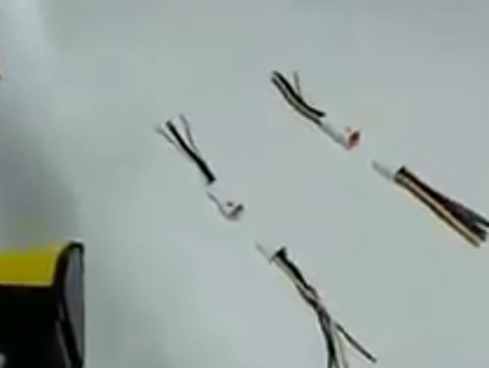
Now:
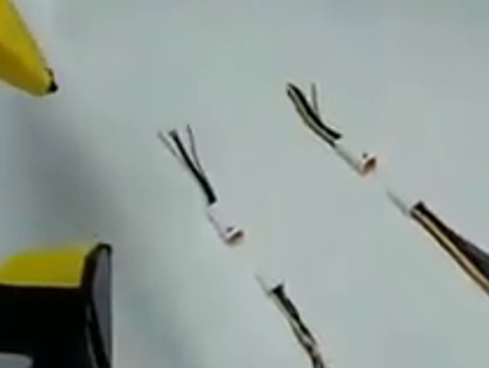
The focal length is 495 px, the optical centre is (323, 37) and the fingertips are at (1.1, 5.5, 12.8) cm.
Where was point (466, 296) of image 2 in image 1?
[452, 247]
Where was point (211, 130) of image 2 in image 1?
[204, 118]
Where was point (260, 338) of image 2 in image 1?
[266, 299]
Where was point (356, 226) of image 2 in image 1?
[345, 193]
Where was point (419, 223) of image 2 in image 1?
[403, 186]
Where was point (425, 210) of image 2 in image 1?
[408, 174]
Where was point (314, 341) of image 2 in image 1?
[318, 296]
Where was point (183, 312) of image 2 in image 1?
[191, 280]
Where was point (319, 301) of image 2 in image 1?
[318, 261]
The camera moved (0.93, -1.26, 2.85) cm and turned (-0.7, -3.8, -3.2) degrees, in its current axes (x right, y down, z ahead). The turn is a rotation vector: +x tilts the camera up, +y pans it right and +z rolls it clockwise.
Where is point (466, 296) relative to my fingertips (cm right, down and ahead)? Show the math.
Match in image 1: (452, 247)
Lens distortion: too large to triangulate
Depth ≈ 21.0 cm
Right of the camera ≈ 6.9 cm
Down from the camera ≈ 12.6 cm
Offset = (right, down, depth) - fingertips = (6.9, 12.6, 21.0) - (1.1, 5.5, 12.8) = (5.8, 7.1, 8.2) cm
Would the fingertips close on that exact spot? no
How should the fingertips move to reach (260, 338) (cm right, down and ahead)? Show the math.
Match in image 1: (266, 299)
Lens distortion: too large to triangulate
Depth ≈ 20.0 cm
Right of the camera ≈ -3.0 cm
Down from the camera ≈ 14.1 cm
Offset = (right, down, depth) - fingertips = (-3.0, 14.1, 20.0) - (1.1, 5.5, 12.8) = (-4.1, 8.6, 7.2) cm
Would the fingertips close on that exact spot? no
